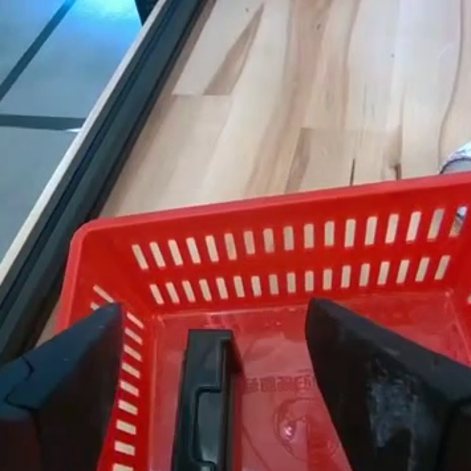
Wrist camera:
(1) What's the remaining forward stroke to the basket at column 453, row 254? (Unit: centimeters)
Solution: 4.6
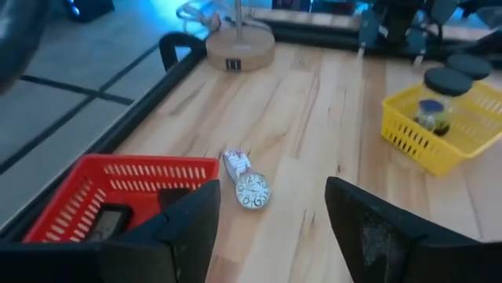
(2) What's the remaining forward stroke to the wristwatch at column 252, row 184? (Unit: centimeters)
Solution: 15.3
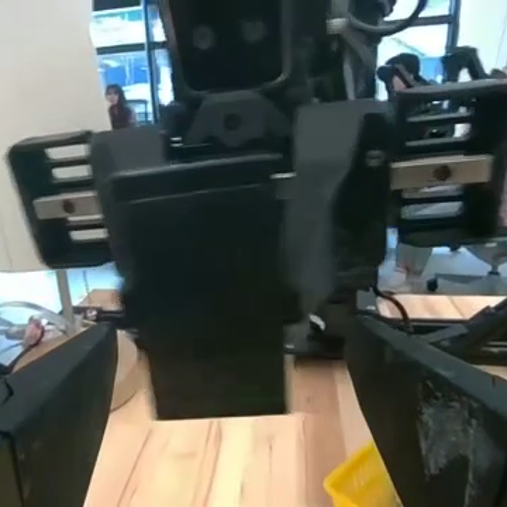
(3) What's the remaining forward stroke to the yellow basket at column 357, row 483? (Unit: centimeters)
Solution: 14.1
